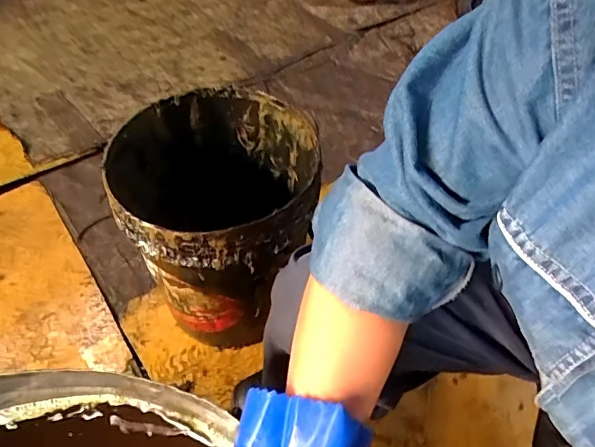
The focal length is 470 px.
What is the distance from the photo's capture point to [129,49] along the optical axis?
1.151 metres

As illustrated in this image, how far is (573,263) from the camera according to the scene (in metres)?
0.242

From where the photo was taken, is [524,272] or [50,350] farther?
[50,350]

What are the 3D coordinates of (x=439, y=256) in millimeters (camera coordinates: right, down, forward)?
(95, 22, 315)

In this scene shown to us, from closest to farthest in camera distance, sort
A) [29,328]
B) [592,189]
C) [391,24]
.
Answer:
[592,189]
[29,328]
[391,24]

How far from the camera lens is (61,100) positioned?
3.653 feet

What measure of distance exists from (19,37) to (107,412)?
1.246 m

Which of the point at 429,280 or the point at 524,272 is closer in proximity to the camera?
the point at 524,272

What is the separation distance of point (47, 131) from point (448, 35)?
1.030 m

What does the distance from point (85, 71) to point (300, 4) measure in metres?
0.566

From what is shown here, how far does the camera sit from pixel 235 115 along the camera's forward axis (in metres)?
0.722

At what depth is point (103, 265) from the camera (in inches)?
35.04

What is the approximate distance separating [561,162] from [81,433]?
459 mm

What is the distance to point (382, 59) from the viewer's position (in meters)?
1.290

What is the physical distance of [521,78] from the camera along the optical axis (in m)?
0.229

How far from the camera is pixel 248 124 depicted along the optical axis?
737 millimetres

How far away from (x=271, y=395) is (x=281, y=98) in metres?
0.908

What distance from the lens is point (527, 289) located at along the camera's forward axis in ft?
0.857

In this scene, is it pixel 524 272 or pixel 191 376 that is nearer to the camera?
pixel 524 272

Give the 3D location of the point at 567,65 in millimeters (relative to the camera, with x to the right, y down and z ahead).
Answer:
(126, -73, 220)

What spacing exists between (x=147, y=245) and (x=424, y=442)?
51.0 cm

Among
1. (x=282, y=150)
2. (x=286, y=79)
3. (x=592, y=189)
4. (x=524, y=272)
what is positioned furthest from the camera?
(x=286, y=79)

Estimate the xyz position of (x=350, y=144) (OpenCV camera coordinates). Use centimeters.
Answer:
(12.5, -18.6, 111.7)
